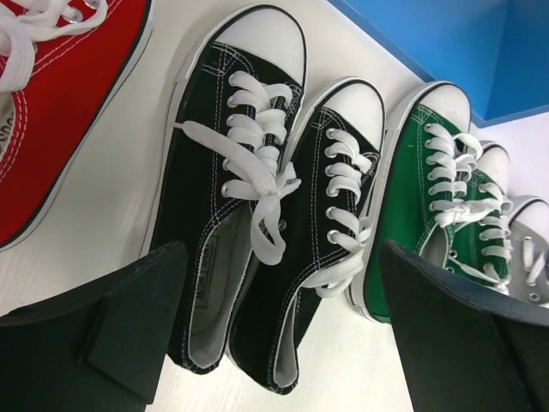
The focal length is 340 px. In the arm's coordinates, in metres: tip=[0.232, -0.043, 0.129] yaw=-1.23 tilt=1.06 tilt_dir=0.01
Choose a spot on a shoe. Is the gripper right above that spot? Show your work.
Shoe: at (334, 146)
Spot straight below the gripper: (280, 249)
Gap right in the picture ≈ 0.077 m
Gap up in the picture ≈ 0.073 m
Picture right, in the arm's axes = (cos(yaw), sin(yaw)) = (cos(-1.23), sin(-1.23)) = (0.334, -0.942)
Picture up, in the arm's axes = (-sin(yaw), cos(yaw)) = (0.942, 0.334)
Move = gap right × picture right + gap up × picture up = 0.077 × (0.334, -0.942) + 0.073 × (0.942, 0.334) = (0.094, -0.048) m
New position = tip + move = (0.232, -0.043) + (0.094, -0.048) = (0.326, -0.091) m
Length of the move = √(0.094² + (-0.048)²) = 0.106 m
Lined up (within 0.02 m)? 0.106 ≥ 0.02, so no
